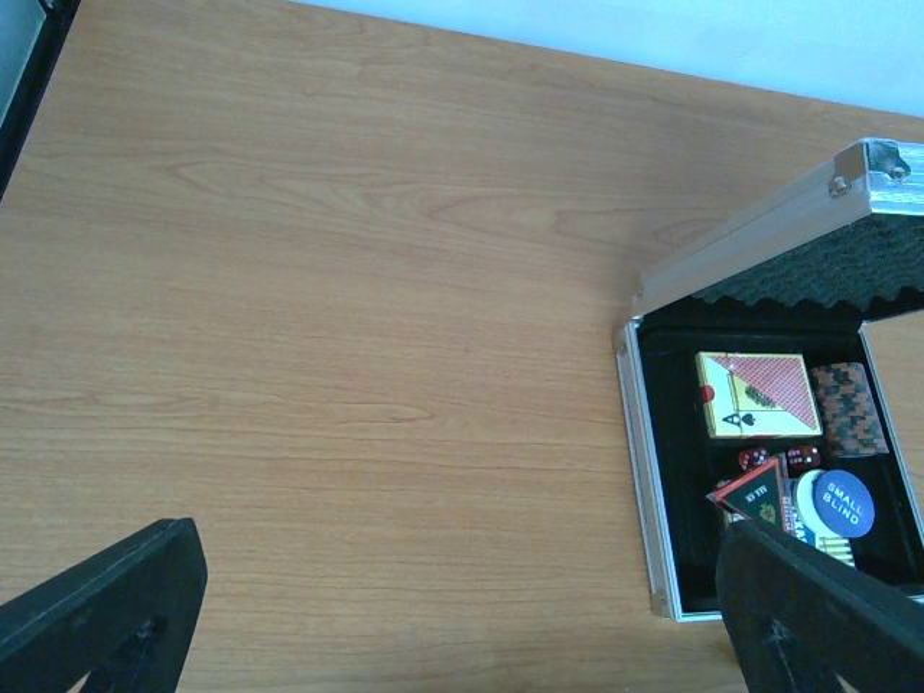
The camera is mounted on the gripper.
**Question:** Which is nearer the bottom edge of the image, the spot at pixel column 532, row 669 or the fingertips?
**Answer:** the spot at pixel column 532, row 669

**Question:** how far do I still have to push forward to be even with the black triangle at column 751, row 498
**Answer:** 24cm

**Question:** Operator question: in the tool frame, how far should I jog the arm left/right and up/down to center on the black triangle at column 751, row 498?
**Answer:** 20cm right, 19cm down

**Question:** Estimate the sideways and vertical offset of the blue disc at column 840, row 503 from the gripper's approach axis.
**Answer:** 27cm right, 19cm down

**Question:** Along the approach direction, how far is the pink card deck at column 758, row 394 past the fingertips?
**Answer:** 30cm

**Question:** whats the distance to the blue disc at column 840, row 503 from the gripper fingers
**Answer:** 41cm

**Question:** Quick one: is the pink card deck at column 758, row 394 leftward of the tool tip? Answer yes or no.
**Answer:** no

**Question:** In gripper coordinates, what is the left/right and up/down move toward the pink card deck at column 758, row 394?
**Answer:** 22cm right, 14cm down

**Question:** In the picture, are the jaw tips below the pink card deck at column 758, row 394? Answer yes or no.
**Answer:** yes

